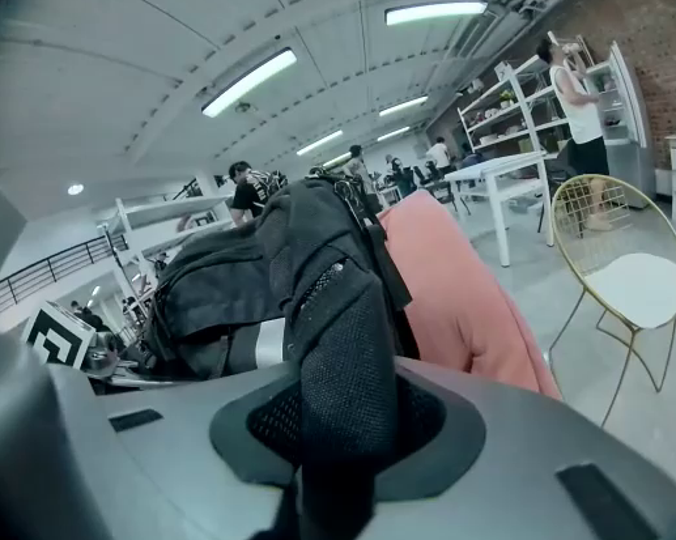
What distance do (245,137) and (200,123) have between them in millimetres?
1198

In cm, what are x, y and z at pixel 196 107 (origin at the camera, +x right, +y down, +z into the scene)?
(-189.0, -206.9, 181.3)

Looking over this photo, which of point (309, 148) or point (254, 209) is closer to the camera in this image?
point (254, 209)

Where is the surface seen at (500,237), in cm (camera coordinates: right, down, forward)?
(121.0, -23.5, 119.4)

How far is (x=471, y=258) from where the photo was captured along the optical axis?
0.274 meters

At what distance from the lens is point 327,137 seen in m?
4.108

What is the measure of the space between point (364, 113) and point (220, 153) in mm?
3551

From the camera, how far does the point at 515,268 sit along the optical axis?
1194 millimetres

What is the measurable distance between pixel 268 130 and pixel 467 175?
3827 mm

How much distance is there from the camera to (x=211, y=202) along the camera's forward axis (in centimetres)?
285.9

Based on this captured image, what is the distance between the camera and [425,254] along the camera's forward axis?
0.312m

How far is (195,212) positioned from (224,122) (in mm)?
1560

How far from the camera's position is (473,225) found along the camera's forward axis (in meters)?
2.206

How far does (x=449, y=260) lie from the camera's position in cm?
28.5

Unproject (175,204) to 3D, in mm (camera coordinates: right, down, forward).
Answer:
(-2117, -815, 2108)

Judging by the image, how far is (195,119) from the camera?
6.650 ft

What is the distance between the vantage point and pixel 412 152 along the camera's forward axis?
5.011 m

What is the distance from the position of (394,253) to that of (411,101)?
16.560 feet

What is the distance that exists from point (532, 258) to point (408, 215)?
5.341 feet
